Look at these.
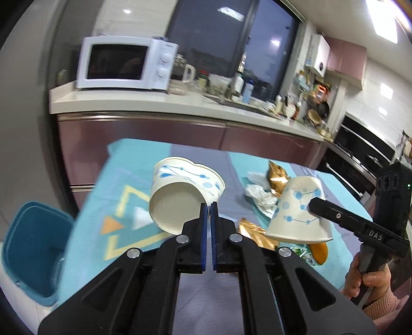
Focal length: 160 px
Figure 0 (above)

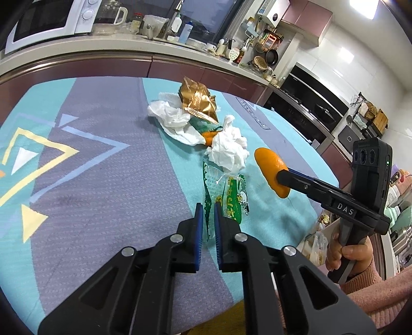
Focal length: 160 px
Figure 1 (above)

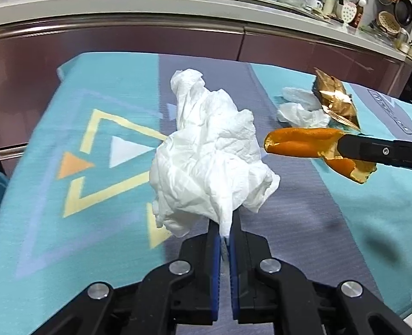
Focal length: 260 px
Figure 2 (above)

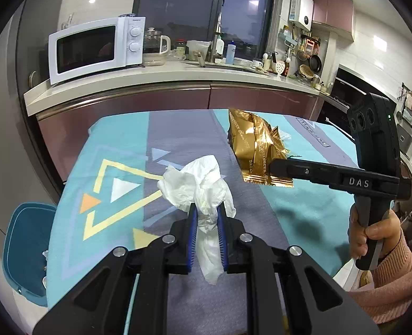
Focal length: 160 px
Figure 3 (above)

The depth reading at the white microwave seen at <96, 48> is 0.42 m.
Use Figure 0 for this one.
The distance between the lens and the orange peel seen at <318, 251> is 0.21 m.
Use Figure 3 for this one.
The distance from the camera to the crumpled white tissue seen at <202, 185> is 0.14 m.
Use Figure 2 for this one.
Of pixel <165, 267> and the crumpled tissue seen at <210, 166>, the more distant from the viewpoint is the crumpled tissue seen at <210, 166>.
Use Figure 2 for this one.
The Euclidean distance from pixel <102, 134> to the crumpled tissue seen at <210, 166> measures 0.17 m.
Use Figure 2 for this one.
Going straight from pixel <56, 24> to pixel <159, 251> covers 0.53 m.
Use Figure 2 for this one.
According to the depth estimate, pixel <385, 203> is 0.26 m from the camera.
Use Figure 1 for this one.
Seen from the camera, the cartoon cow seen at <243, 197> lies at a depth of 0.16 m.
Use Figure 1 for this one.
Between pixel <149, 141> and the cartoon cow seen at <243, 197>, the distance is 0.14 m.
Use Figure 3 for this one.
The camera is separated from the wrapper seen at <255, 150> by 0.16 m.
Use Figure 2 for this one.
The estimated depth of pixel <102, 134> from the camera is 0.25 m.
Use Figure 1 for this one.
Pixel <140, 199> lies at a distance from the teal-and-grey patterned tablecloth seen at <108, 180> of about 0.04 m.
